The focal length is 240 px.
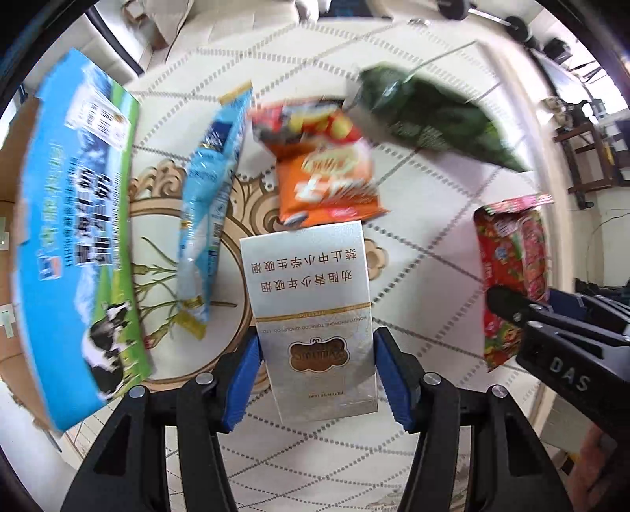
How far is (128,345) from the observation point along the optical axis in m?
0.130

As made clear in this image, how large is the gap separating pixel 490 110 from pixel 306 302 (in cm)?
21.6

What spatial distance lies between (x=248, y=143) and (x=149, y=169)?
8.1cm

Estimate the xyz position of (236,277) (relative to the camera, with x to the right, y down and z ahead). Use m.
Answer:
(-0.048, 0.006, 0.142)

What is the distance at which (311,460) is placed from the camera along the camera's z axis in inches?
5.86

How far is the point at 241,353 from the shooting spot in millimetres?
87

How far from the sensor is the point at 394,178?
0.137m

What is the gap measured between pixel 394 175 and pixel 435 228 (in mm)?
42

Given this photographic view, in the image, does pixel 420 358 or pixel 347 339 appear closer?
pixel 347 339

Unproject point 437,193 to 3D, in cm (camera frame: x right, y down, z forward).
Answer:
(7.9, -4.8, 13.8)

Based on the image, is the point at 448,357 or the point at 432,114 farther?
the point at 448,357

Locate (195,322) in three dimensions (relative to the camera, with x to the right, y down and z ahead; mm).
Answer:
(-78, 35, 140)

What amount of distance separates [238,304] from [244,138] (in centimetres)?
10.7

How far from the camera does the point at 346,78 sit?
133 millimetres

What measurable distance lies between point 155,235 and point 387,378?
0.164 m

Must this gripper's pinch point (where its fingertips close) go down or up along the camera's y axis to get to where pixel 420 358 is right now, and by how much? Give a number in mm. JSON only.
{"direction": "down", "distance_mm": 27}

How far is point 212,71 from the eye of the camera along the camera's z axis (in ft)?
0.434

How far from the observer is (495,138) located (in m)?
0.098

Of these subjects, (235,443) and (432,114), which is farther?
(235,443)

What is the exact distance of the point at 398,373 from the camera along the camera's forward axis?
0.248 feet

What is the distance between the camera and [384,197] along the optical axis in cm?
13.8

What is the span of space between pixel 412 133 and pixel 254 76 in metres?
0.121

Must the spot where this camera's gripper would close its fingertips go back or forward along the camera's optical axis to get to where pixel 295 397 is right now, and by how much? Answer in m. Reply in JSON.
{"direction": "back", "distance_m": 0.027}

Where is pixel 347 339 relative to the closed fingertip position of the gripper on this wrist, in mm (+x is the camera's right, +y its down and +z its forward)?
(14, -4, -31)

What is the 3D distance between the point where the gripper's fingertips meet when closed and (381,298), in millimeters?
44
